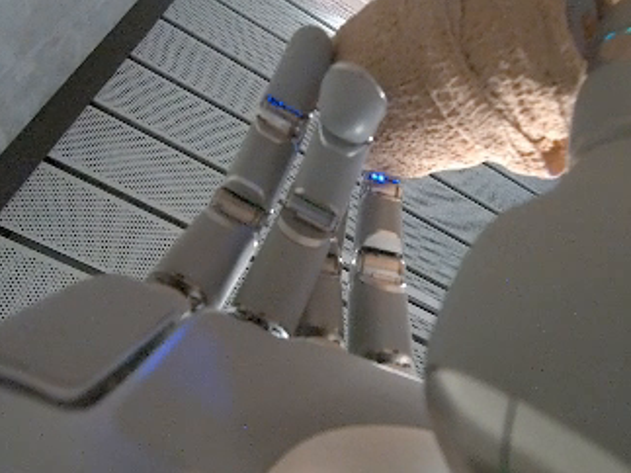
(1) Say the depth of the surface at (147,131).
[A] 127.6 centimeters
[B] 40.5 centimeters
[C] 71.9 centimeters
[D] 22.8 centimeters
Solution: A
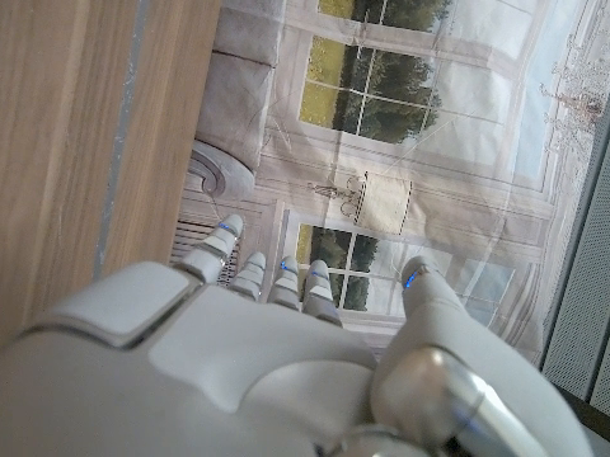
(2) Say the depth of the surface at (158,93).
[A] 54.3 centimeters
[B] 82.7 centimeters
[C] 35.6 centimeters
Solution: C
